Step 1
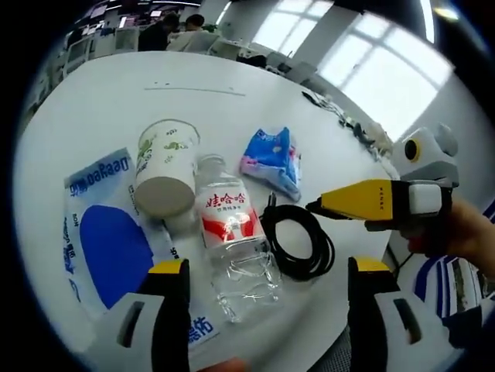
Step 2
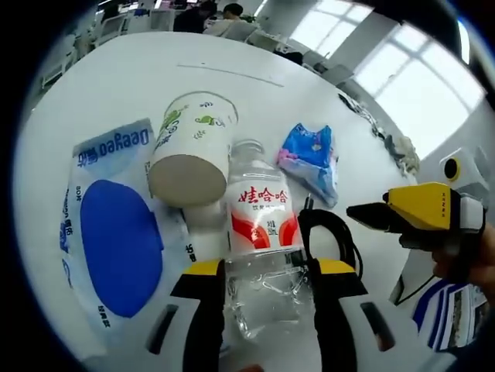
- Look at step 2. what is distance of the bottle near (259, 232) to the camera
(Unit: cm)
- approximately 9.9 cm
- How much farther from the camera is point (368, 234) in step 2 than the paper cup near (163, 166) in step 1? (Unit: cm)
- 14.0 cm
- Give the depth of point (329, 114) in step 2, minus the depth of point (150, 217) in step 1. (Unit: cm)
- 33.2 cm
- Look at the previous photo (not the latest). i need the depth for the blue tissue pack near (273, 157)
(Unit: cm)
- approximately 26.9 cm
